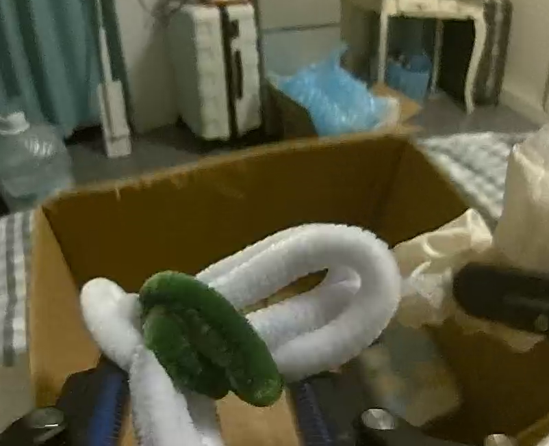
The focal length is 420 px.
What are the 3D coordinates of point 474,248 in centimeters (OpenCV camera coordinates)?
(7.1, 0.9, 13.8)

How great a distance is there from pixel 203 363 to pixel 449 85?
8.451ft

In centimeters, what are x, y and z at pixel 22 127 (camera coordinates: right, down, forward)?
(-78.3, -31.2, 114.1)

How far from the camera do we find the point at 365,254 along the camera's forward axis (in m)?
0.103

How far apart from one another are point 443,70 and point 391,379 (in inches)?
98.04

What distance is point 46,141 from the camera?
1222 millimetres

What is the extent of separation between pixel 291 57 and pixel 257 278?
5.510 ft

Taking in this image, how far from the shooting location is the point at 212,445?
0.298 feet

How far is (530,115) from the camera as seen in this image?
217.6 centimetres

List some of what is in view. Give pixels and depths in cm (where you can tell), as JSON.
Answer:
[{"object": "green strand", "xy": [209, 340]}, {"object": "open cardboard box", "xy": [100, 224], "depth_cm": 20.4}]

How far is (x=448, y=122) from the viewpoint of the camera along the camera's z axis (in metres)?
2.027

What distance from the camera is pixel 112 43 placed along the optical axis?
166.3 cm

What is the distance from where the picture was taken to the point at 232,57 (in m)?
1.527

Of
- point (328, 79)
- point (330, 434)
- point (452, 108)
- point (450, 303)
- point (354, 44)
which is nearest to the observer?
point (330, 434)

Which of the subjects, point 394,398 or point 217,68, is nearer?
point 394,398

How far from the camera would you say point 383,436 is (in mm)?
73

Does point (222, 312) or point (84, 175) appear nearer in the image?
point (222, 312)

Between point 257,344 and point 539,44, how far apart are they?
2.648m
